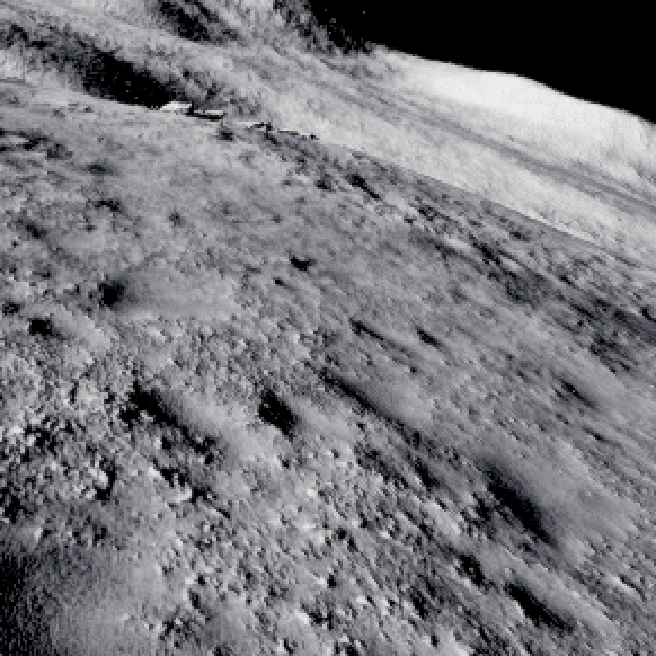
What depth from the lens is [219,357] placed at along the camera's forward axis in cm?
633

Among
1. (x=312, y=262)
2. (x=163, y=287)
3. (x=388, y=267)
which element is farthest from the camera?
(x=388, y=267)

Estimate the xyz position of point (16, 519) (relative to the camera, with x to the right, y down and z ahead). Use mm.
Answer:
(-1557, 957, 3370)

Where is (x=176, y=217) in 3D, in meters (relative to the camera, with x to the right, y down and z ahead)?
(-2.30, -1.62, 10.80)

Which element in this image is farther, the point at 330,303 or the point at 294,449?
the point at 330,303

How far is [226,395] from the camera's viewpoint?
563 cm

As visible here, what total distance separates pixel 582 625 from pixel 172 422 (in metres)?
2.87

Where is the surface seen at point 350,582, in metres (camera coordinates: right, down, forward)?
(0.11, 1.41, 3.90)

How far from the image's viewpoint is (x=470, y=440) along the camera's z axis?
21.5 ft

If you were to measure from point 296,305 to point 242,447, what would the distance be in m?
3.89

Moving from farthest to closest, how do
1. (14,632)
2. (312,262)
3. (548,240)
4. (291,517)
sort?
(548,240) → (312,262) → (291,517) → (14,632)

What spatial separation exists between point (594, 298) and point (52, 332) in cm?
1396

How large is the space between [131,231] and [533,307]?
7.64m

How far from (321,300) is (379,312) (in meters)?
0.93

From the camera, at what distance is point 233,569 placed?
3.65 meters

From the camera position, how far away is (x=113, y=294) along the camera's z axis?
6941mm

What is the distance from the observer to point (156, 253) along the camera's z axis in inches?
344

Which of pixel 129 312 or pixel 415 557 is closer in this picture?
pixel 415 557

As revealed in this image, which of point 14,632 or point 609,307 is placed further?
point 609,307

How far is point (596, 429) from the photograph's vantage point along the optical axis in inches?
327

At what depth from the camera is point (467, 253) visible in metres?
17.0

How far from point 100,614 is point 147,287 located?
4.88 m

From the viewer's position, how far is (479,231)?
21.5m
